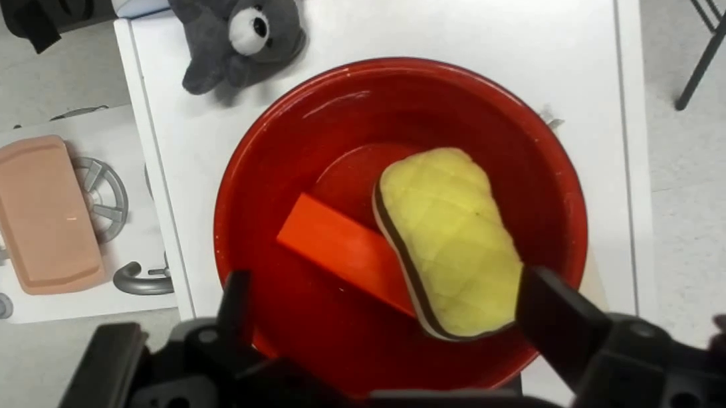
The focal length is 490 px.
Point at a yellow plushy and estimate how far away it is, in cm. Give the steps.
Pixel: (451, 241)
Endpoints: (414, 154), (487, 335)
Apparent span = √((487 - 414)² + (335 - 154)²) = 195 px
Actual span ≈ 8.5 cm
Distance from the camera = focal length · actual span / apparent span = 490 · 8.5 / 195 = 21.4 cm
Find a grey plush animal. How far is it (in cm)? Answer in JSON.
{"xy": [247, 35], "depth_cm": 21.8}
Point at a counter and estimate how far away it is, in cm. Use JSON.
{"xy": [104, 139], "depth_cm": 70.0}
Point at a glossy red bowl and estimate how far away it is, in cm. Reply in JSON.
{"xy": [288, 175], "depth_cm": 25.5}
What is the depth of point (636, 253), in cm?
23.8
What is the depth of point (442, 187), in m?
0.211
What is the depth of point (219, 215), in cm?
22.8
